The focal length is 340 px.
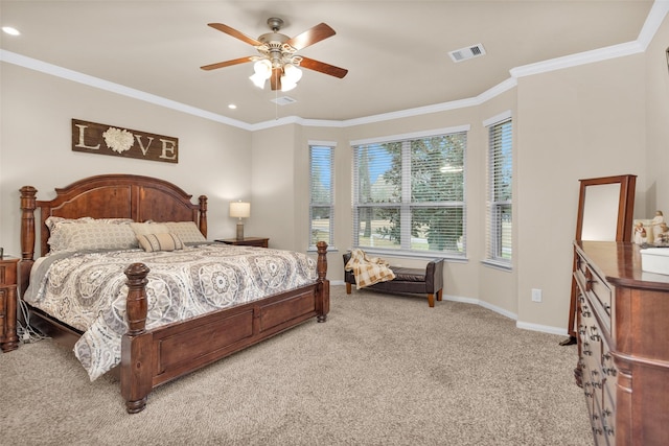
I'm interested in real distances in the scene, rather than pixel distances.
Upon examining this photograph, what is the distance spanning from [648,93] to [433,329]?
2.85 metres

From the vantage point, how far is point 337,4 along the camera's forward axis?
8.14 feet

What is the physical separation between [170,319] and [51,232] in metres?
2.20

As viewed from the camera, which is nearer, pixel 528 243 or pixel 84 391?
pixel 84 391

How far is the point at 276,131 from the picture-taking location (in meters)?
5.57

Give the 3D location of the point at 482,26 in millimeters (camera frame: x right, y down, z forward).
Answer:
(1212, -1610, 2777)

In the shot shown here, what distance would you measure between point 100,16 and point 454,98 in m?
3.90

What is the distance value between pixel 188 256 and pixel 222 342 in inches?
38.7

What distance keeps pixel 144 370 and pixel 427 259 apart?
3861 mm

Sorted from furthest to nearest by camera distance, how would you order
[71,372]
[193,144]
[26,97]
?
[193,144]
[26,97]
[71,372]

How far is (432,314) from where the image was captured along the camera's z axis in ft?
13.4

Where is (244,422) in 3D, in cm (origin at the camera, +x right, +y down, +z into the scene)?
(-52, 115, 196)

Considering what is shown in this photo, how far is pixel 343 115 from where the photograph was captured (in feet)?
17.4

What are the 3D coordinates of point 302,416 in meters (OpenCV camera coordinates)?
(-0.19, 1.15, 2.02)

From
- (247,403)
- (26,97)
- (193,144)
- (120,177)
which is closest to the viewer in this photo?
(247,403)

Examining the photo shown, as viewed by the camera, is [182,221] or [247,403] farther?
[182,221]

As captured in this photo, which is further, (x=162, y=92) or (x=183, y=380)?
(x=162, y=92)

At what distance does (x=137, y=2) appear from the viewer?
248 cm

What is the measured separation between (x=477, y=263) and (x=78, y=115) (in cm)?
517

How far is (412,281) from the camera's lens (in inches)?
179

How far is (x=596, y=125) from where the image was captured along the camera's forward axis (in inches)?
126

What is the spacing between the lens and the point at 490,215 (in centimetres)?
439

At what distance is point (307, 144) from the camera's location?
556 centimetres
